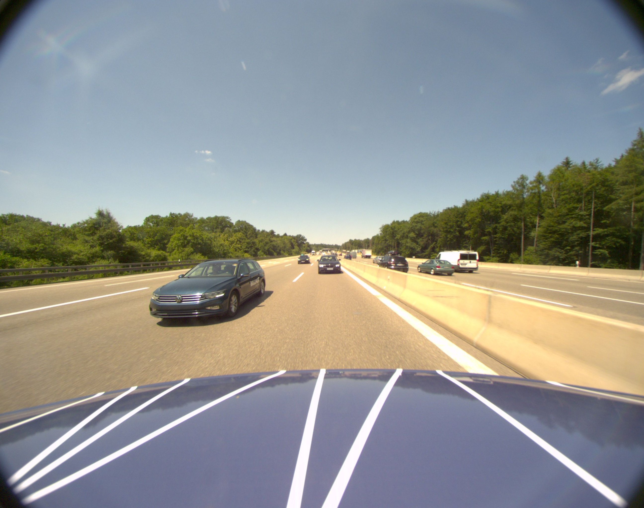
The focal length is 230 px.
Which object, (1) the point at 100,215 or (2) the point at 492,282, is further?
(1) the point at 100,215

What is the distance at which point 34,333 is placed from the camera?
17.4 feet

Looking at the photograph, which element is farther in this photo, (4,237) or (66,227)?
(66,227)

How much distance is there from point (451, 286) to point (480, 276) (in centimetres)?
913

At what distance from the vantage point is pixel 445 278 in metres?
17.5

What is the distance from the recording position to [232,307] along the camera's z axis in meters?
5.66

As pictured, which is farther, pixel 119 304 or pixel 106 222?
pixel 106 222

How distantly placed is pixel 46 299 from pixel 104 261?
19.1 metres

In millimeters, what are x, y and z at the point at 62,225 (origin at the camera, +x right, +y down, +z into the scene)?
(-83552, -9823, 72597)

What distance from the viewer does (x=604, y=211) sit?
4438 cm

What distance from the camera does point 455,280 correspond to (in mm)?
16531

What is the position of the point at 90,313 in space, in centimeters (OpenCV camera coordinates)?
(-730, 179, 707)

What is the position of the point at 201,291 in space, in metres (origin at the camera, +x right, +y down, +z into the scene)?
(-2.88, 0.82, 5.32)

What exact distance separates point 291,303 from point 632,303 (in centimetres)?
1339

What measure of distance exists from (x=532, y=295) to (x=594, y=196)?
190ft

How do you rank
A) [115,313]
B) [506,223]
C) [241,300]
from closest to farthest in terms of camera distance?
[241,300]
[115,313]
[506,223]

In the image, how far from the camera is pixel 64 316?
6.85 meters

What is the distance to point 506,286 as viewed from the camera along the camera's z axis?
13208mm

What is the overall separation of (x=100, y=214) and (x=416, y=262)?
1386 inches

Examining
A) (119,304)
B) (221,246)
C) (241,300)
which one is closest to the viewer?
(241,300)

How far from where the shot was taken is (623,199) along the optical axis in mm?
40601

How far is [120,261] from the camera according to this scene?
91.0 feet

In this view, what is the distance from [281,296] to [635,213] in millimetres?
72230
